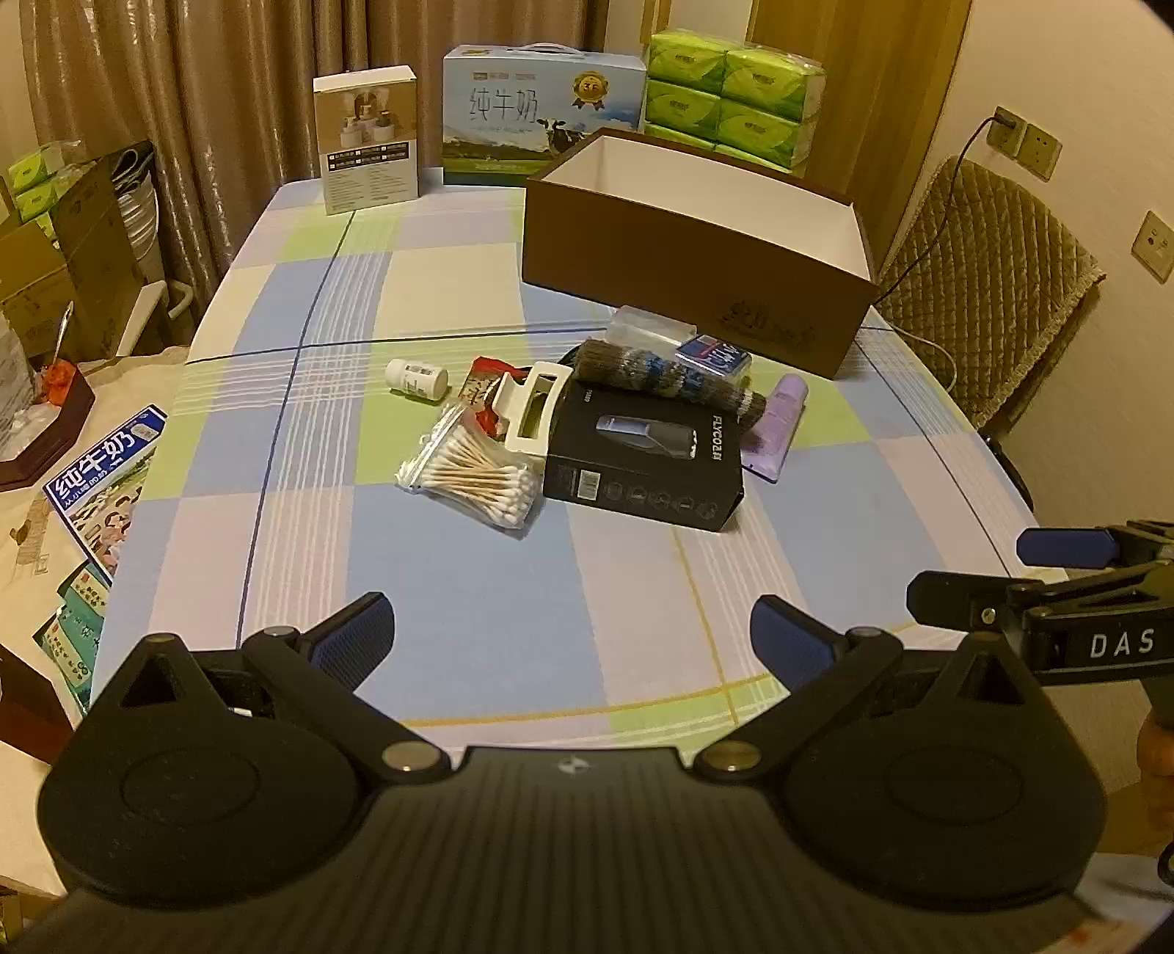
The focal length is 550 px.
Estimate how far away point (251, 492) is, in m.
0.354
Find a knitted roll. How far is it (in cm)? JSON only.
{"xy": [660, 374], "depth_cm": 37.3}
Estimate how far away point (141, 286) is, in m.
1.077
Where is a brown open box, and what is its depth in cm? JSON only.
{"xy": [696, 257], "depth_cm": 46.5}
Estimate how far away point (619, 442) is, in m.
0.358
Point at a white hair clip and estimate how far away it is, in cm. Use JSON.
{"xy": [533, 407], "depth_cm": 40.5}
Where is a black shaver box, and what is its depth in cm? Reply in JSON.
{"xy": [645, 459], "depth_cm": 35.0}
